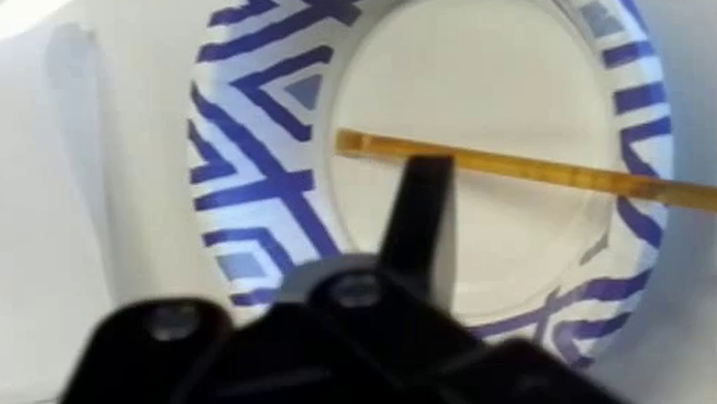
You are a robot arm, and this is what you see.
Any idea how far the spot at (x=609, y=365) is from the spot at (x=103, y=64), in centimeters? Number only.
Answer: 21.3
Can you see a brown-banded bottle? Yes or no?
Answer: no
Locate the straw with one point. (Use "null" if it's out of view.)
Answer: (x=526, y=165)
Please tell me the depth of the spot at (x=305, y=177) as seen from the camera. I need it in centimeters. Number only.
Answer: 32.4
